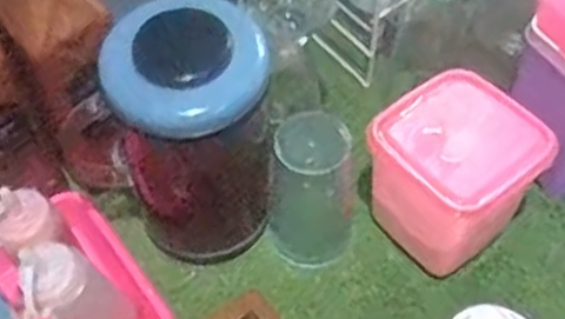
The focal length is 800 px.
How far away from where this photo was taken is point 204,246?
0.708 m

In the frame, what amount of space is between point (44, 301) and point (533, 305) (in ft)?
1.290

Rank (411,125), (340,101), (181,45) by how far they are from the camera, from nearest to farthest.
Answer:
(181,45)
(411,125)
(340,101)

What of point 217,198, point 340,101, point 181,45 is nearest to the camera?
point 181,45

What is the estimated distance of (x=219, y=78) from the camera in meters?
0.552

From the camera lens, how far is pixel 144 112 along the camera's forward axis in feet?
1.769

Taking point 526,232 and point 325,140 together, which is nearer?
point 325,140

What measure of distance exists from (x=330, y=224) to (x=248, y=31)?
0.760 feet

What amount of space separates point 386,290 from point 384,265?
24 millimetres

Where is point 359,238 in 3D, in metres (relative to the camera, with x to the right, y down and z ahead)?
(0.068, 0.070, 0.713)

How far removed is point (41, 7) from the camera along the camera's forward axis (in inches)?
22.91

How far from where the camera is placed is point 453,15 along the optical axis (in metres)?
0.745

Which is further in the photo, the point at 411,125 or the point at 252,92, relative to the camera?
the point at 411,125

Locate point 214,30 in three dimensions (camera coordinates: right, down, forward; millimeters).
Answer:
(-47, -89, 547)

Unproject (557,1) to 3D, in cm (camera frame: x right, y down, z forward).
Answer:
(20.8, -12.0, 61.3)

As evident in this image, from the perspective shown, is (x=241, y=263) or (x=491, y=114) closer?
(x=491, y=114)

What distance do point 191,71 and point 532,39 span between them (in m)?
0.286

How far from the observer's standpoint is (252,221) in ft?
2.292

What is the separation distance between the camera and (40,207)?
0.566 metres

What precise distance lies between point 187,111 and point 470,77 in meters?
0.241

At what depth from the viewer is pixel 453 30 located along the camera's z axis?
754mm

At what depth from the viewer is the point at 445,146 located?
0.619 m

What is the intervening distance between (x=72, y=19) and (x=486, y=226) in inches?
13.48
